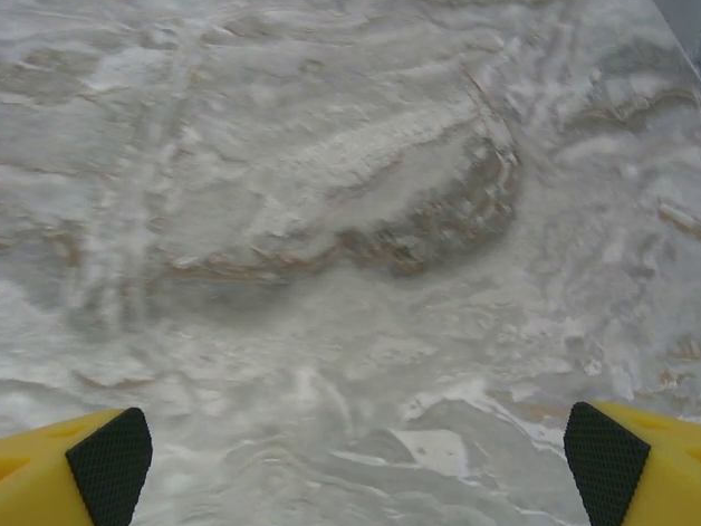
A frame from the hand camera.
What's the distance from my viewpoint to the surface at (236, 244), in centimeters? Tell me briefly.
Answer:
I'd estimate 24.0 cm.
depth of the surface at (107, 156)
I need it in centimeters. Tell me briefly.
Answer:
Roughly 25.9 cm from the viewpoint.
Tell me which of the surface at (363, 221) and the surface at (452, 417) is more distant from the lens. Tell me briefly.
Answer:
The surface at (363, 221) is the more distant one.
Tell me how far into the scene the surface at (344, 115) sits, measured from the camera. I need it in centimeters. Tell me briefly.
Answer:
Estimated at 26.6 cm.
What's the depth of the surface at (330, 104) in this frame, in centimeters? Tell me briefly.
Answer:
Depth: 26.8 cm.
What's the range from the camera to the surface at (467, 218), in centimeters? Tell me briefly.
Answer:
24.2 cm or so.
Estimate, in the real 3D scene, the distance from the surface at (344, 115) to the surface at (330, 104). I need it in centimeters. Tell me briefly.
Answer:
Somewhere around 1.2 cm.
